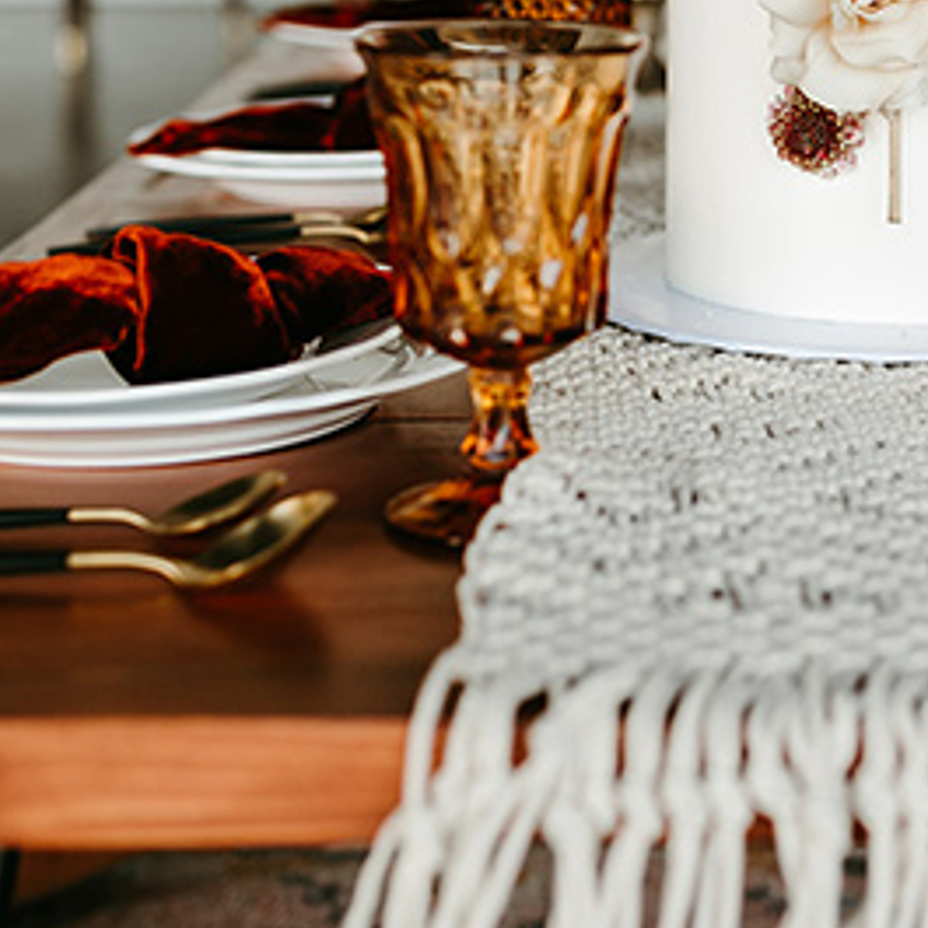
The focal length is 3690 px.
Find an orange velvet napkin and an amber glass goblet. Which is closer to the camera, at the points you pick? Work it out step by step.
Orange velvet napkin: pixel (274, 127), depth ≈ 164.9 cm
Amber glass goblet: pixel (499, 218), depth ≈ 107.9 cm
Comparison: 107.9 < 164.9
Closer to the camera: amber glass goblet
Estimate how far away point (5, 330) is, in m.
1.183
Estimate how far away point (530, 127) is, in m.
1.083
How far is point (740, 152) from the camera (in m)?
1.303
